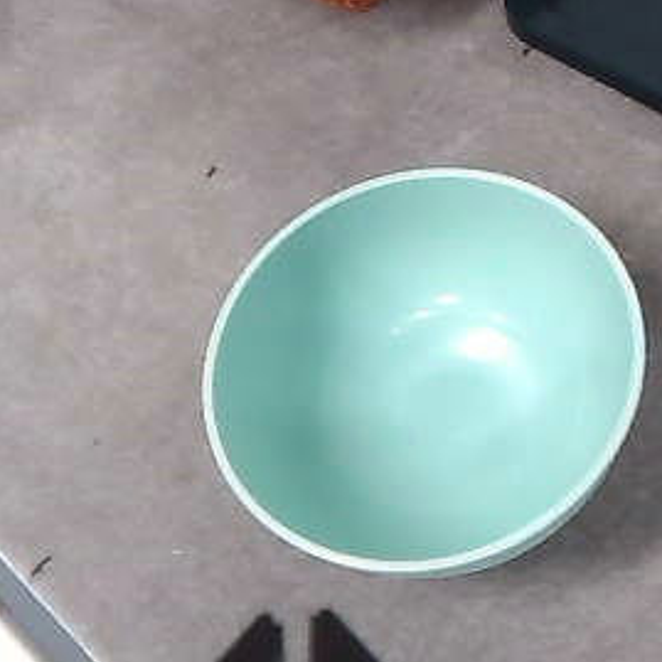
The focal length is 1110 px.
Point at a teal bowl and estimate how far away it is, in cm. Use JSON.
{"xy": [424, 370], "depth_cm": 35.0}
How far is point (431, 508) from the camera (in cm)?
33.0
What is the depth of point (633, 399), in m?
0.27
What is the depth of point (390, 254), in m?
0.34
